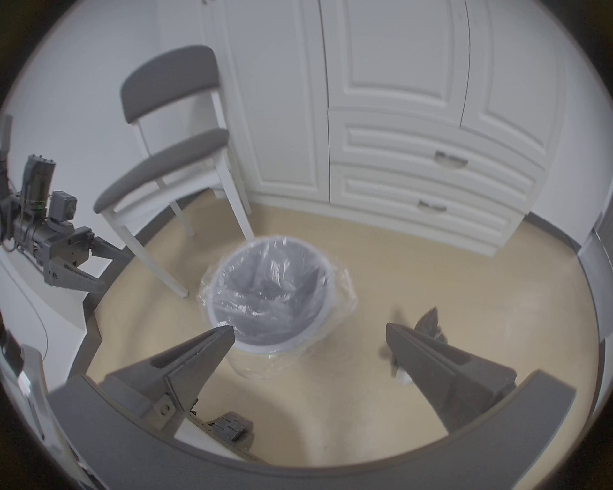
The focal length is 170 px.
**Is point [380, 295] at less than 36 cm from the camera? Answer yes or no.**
No.

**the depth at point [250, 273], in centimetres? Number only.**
34.7

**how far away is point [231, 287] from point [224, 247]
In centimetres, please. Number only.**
43.9

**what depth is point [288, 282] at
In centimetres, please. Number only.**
33.7

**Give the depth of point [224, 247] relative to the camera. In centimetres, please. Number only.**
69.3

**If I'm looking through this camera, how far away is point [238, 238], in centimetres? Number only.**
72.3

